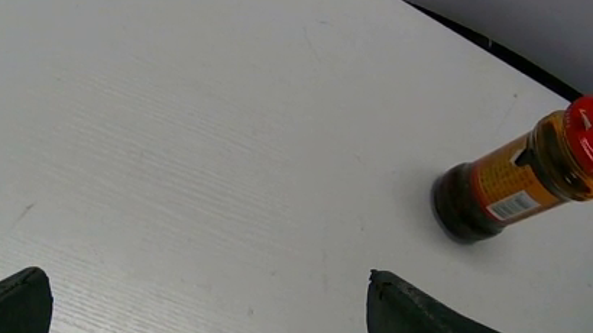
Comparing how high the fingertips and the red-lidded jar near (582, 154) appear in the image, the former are lower.
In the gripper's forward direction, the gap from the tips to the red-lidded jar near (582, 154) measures 7 in.
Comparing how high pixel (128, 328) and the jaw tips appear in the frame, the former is lower.
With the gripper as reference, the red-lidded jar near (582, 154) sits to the right.
